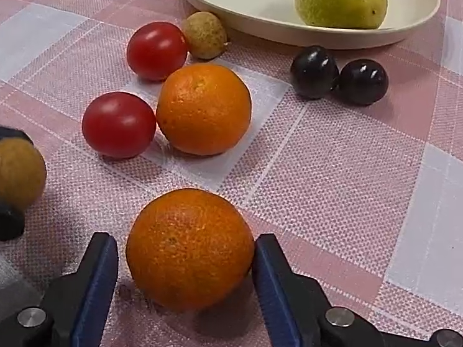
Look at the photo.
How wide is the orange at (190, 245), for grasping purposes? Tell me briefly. Looks like 4 cm.
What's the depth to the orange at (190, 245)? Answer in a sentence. That's 11 cm.
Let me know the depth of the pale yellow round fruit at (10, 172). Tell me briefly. Looks like 13 cm.
